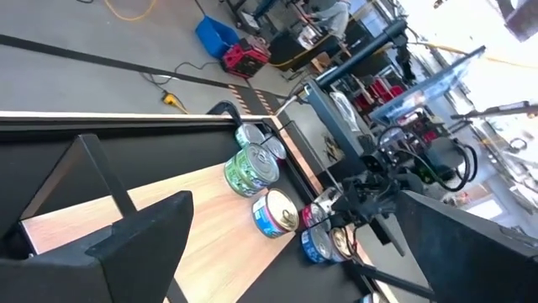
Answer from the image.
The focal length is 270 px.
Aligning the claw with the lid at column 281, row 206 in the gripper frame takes 7 millimeters right and 212 millimeters down.
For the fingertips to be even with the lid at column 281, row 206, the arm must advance 352 millimeters.
